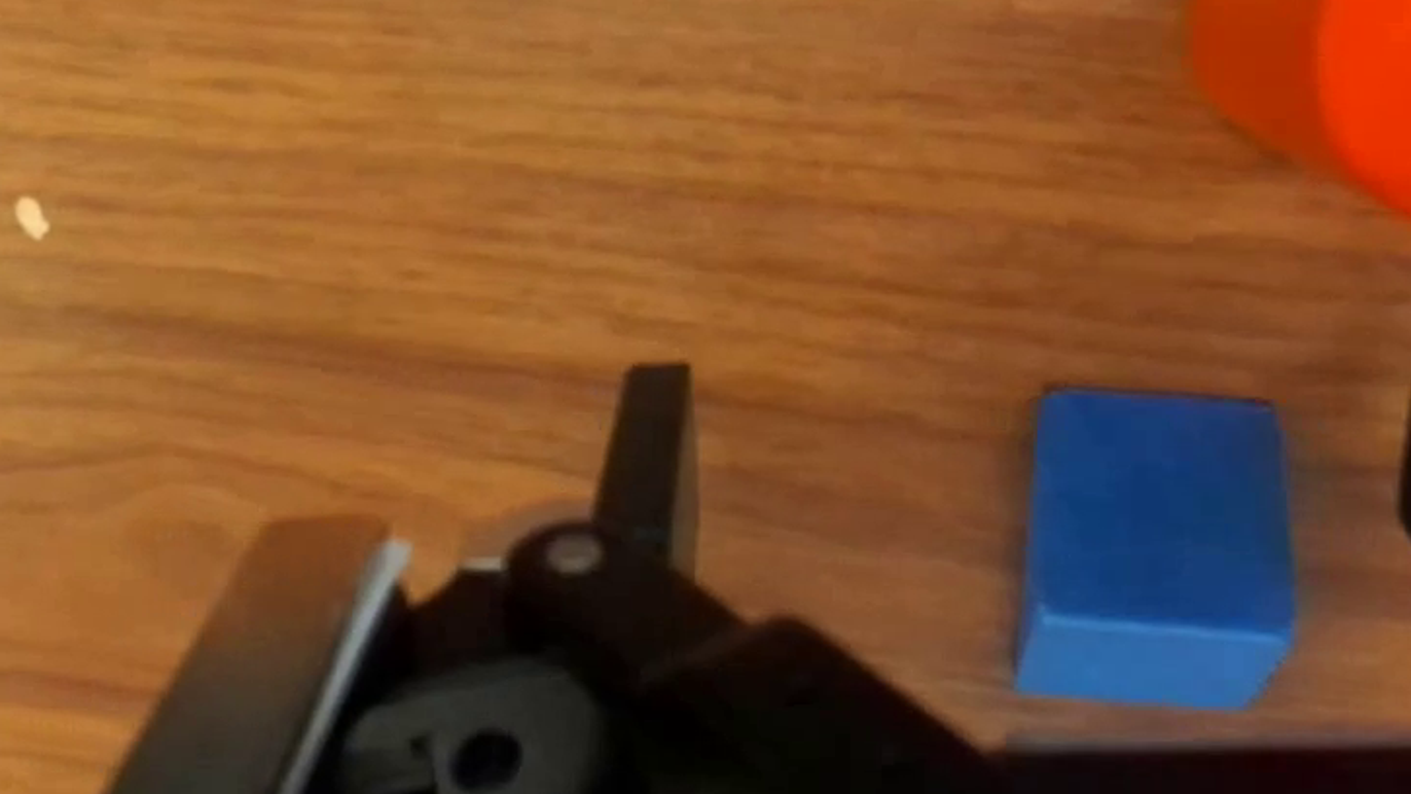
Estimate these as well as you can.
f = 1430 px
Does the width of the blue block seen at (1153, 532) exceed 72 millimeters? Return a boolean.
False
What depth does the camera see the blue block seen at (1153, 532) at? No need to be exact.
164 millimeters
